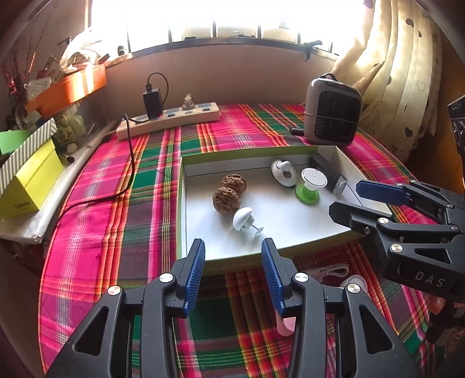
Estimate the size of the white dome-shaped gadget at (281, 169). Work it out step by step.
Real size: about 4.1 cm
Opposite edges: (275, 160), (293, 186)
Apparent size = sqrt((293 - 275)^2 + (186 - 160)^2) = 32 px
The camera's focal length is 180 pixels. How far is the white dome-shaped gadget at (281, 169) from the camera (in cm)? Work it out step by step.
Depth = focal length * real size / apparent size = 180 * 4.1 / 32 = 23.1 cm
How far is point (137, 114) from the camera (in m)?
0.490
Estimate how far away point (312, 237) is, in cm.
17.6
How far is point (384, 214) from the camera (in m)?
0.086
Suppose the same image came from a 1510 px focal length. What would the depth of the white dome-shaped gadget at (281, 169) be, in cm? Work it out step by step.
Depth = focal length * real size / apparent size = 1510 * 4.1 / 32 = 193.5 cm
